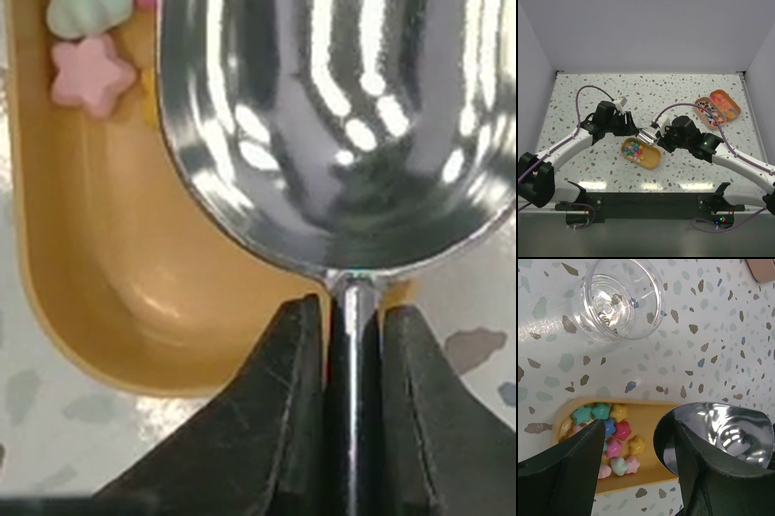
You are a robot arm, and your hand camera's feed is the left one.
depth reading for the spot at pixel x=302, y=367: 11.6 centimetres.
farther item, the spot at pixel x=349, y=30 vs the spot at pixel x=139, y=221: The spot at pixel x=139, y=221.
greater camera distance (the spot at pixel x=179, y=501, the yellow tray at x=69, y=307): The yellow tray at x=69, y=307.
